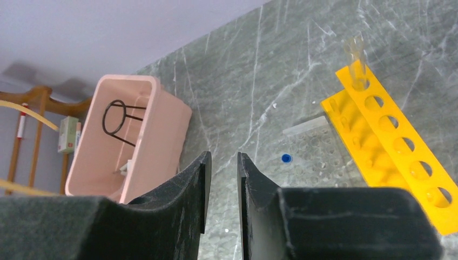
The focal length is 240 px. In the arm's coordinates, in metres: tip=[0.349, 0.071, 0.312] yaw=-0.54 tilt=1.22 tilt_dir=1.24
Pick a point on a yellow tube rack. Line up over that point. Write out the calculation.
Yellow tube rack: at (397, 157)
Spot straight below the gripper: (317, 184)
Offset right in the picture ≈ 0.113 m
Offset up in the picture ≈ 0.023 m
Picture right, in the arm's axes = (cos(yaw), sin(yaw)) = (cos(-0.54), sin(-0.54)) = (0.858, -0.514)
Picture up, in the arm's axes = (-sin(yaw), cos(yaw)) = (0.514, 0.858)
Move = offset right × picture right + offset up × picture up = 0.113 × (0.858, -0.514) + 0.023 × (0.514, 0.858) = (0.109, -0.038) m
New position = tip + move = (0.349, 0.071) + (0.109, -0.038) = (0.458, 0.033) m
Distance to move = √(0.109² + (-0.038)²) = 0.115 m
Already lined up (within 0.02 m)? 0.115 ≥ 0.02, so no
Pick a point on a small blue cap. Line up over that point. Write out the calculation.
Small blue cap: at (285, 158)
Spot straight below the gripper: (317, 184)
Offset right in the picture ≈ -0.026 m
Offset up in the picture ≈ 0.036 m
Picture right, in the arm's axes = (cos(yaw), sin(yaw)) = (cos(-0.54), sin(-0.54)) = (0.858, -0.514)
Picture up, in the arm's axes = (-sin(yaw), cos(yaw)) = (0.514, 0.858)
Move = offset right × picture right + offset up × picture up = -0.026 × (0.858, -0.514) + 0.036 × (0.514, 0.858) = (-0.004, 0.044) m
New position = tip + move = (0.349, 0.071) + (-0.004, 0.044) = (0.345, 0.115) m
Distance to move = √((-0.004)² + 0.044²) = 0.044 m
Already lined up (within 0.02 m)? 0.044 ≥ 0.02, so no
